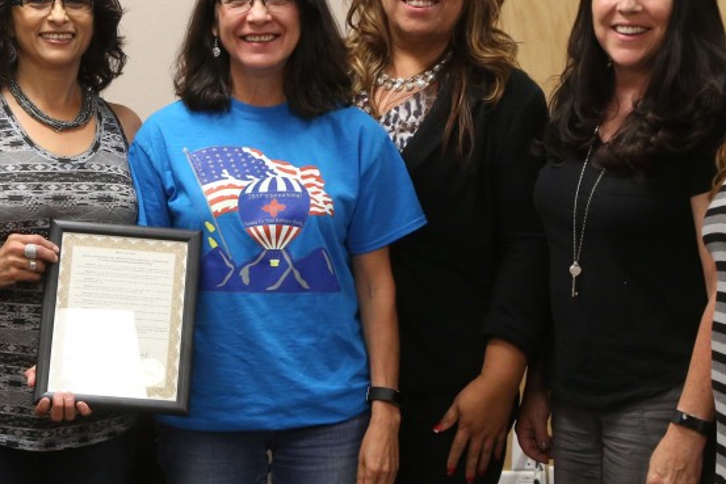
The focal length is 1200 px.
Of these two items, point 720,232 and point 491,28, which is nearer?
point 720,232

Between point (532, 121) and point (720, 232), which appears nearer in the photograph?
point (720, 232)

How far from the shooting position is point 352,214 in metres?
2.18

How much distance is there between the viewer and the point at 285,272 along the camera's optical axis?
6.92 ft

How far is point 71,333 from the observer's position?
81.6 inches

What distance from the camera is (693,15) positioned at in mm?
2176

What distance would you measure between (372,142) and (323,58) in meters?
0.18

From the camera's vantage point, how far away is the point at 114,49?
2.40 meters

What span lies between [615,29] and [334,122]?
1.75 feet

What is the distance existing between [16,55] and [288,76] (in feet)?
1.71

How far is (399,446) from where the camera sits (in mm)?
2285

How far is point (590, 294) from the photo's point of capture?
7.06 ft

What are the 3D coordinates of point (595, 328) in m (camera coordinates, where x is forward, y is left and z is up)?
(2.14, -0.41, -0.15)

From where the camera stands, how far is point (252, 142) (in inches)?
85.0

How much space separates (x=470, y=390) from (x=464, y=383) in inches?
1.1

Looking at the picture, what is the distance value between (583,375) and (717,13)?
0.70 m

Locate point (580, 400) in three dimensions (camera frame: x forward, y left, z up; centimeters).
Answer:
(216, -39, -28)

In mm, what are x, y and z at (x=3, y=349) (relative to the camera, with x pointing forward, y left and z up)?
(2134, 651, -195)

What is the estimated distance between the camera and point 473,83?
235cm

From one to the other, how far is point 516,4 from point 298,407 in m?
1.47
